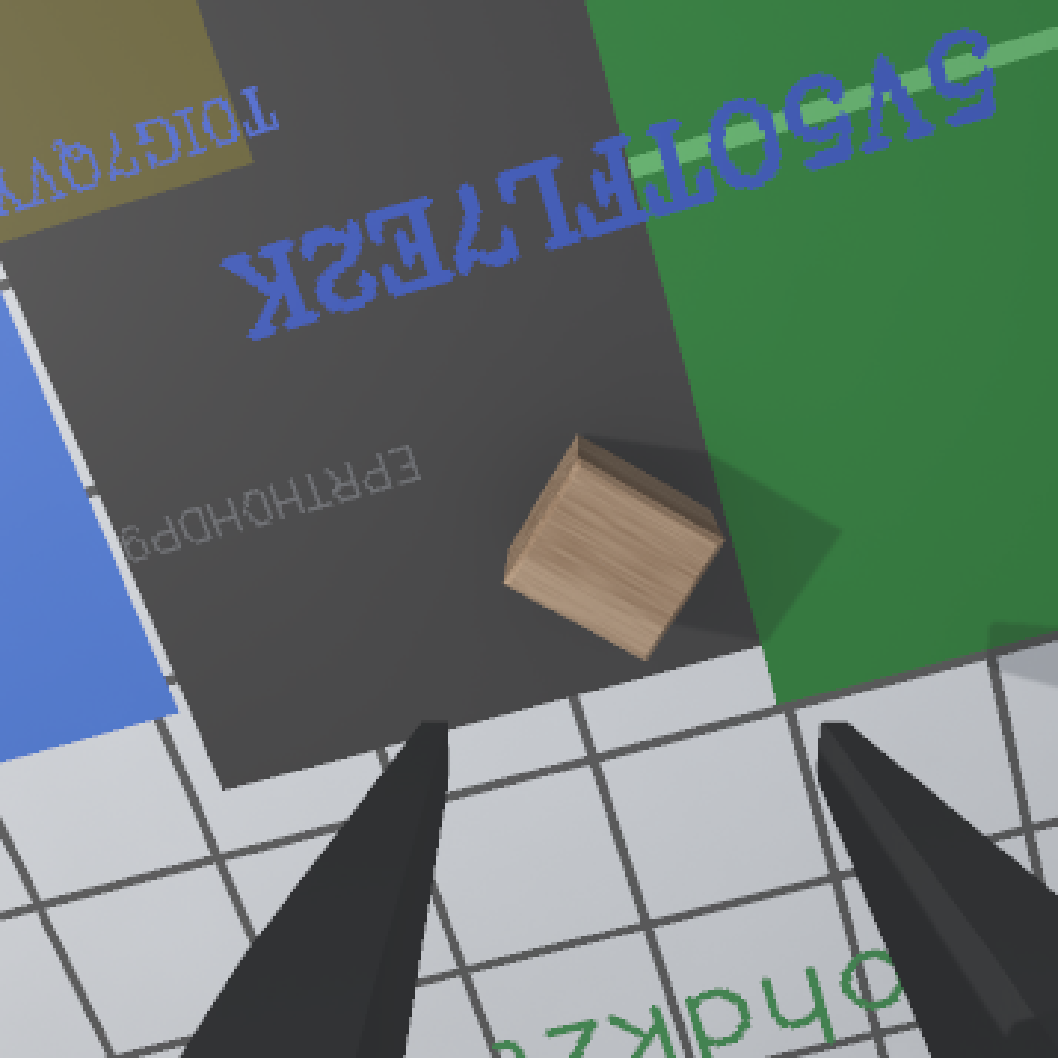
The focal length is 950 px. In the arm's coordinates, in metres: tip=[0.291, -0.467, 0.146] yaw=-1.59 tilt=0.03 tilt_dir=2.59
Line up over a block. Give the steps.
Block: pixel (611, 549)
Going straight down, the gripper lands at: (613, 590)
Offset right in the image ≈ 0.000 m
Offset up in the image ≈ 0.007 m
Image right, in the arm's axes = (cos(yaw), sin(yaw)) = (cos(-1.59), sin(-1.59)) = (-0.019, -1.000)
Image up, in the arm's axes = (-sin(yaw), cos(yaw)) = (1.000, -0.019)
Move = offset right × image right + offset up × image up = 0.000 × (-0.019, -1.000) + 0.007 × (1.000, -0.019) = (0.007, 0.000) m
New position = tip + move = (0.291, -0.467) + (0.007, 0.000) = (0.298, -0.467) m
Length of the move = √(0.007² + 0.000²) = 0.007 m
Lined up already (within 0.02 m)? 0.007 < 0.02, so yes
